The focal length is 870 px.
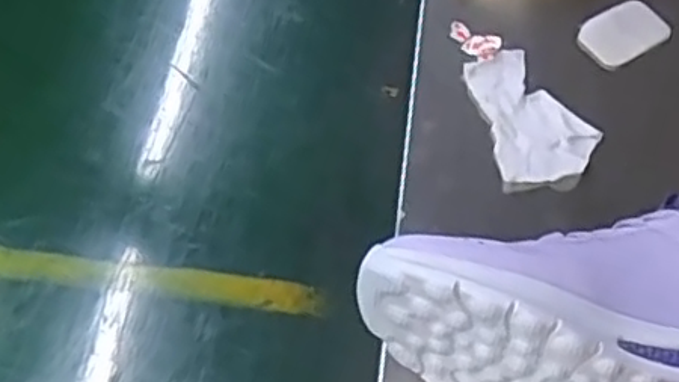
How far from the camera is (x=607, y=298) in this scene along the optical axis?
0.388 meters

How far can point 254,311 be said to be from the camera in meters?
0.496

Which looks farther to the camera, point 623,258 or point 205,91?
point 205,91

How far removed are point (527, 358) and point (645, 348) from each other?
52mm

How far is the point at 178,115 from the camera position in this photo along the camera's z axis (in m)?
0.559

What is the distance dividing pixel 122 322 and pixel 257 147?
13.8 centimetres

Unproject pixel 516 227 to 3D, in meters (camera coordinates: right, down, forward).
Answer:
(0.106, 0.022, 0.514)

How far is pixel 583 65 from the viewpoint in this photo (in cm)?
56.9

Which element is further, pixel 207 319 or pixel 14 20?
pixel 14 20

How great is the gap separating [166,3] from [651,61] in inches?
13.25

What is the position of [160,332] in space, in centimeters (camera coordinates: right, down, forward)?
(-9.9, 7.9, 48.6)

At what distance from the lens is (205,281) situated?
1.650 feet

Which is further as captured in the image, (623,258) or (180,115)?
(180,115)

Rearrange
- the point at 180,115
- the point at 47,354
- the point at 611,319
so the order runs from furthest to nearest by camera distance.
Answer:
the point at 180,115
the point at 47,354
the point at 611,319

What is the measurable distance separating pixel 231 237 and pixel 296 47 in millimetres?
157

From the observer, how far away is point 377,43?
1.985 ft

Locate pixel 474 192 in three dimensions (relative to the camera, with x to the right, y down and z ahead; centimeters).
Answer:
(8.1, 0.1, 51.8)

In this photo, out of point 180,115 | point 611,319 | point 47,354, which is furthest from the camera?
point 180,115

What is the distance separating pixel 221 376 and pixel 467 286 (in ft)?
0.558

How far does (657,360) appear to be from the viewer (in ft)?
1.233

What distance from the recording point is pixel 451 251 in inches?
15.33

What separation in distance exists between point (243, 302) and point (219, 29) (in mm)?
202

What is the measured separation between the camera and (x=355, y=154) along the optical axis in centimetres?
55.9
